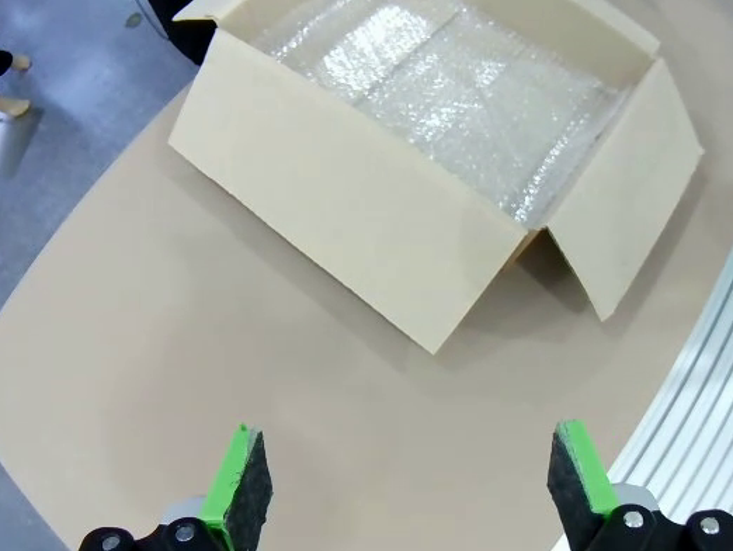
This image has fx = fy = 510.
Tell me how far into the scene the spot at (482, 321) sits, measured from the camera. Use cm.
45.4
How far back from the lens is the spot at (489, 6), in cm?
51.7
distance from camera to the spot at (91, 425), in cm?
43.5
Range to the spot at (177, 260), in cm?
47.8
Estimate the distance between the camera and the spot at (162, 325). Use cm.
46.1
